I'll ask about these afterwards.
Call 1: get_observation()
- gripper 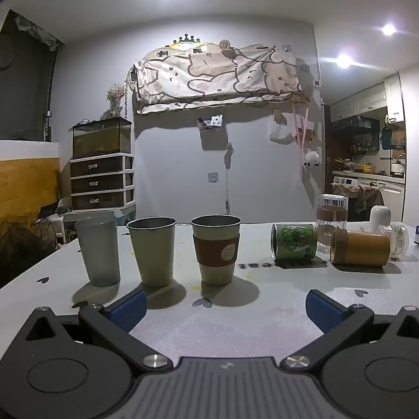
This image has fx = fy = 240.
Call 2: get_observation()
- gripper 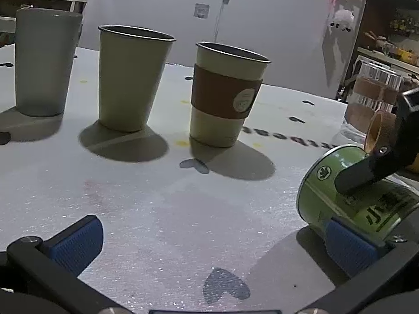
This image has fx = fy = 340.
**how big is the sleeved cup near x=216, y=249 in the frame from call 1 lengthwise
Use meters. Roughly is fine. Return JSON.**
{"value_m": 0.12}

